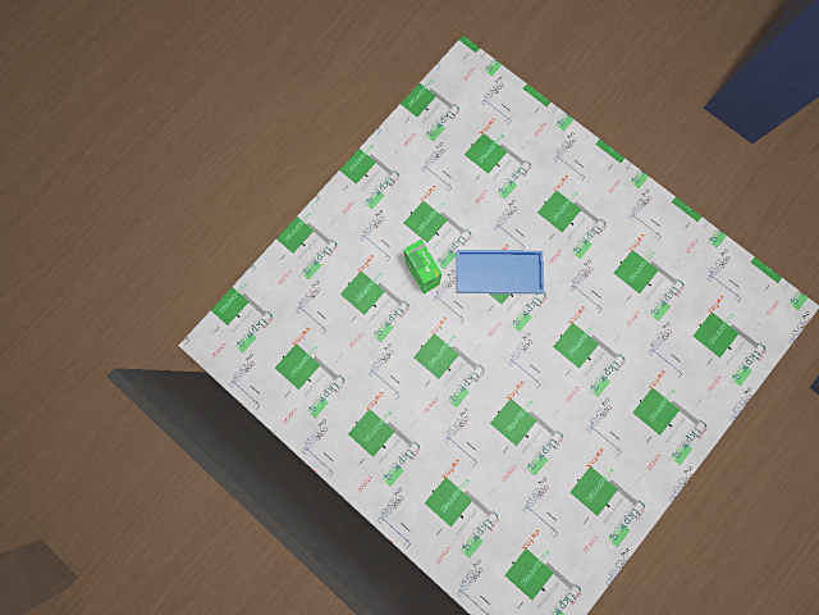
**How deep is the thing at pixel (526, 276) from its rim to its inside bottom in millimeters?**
16 millimeters.

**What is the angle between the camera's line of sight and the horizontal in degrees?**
82°.

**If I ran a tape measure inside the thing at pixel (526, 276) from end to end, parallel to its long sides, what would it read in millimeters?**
164 millimeters.

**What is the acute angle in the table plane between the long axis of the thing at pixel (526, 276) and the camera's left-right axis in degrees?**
1°.

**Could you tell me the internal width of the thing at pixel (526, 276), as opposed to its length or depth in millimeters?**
76 millimeters.

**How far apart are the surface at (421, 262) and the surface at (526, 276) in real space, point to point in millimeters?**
241 millimeters.

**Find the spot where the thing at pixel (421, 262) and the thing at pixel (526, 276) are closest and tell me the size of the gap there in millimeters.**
34 millimeters.

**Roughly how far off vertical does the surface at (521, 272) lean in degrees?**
90°.

